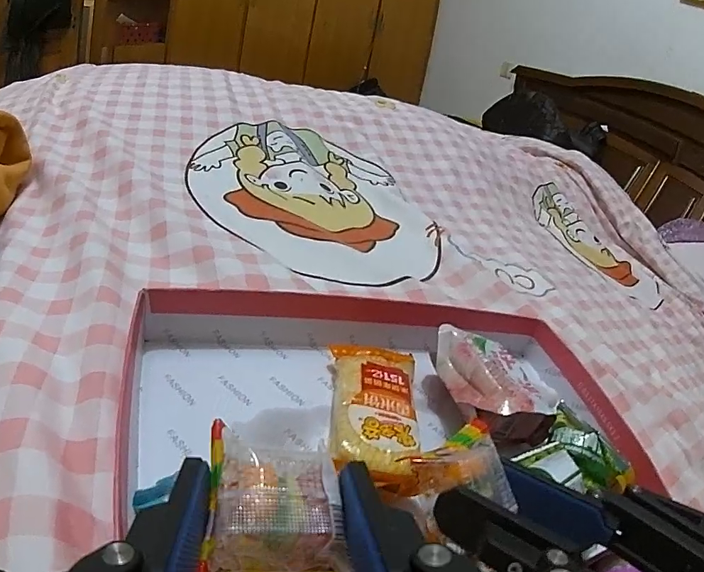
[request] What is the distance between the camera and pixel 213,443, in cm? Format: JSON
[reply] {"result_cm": 11.3}
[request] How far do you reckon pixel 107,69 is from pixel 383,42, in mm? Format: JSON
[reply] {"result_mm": 2362}
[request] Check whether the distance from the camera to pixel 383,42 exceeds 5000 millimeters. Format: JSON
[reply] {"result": false}
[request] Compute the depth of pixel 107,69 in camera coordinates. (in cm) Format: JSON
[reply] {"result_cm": 60.7}
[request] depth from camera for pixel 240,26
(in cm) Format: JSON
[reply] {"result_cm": 217.4}
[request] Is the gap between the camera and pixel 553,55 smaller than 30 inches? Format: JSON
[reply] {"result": false}
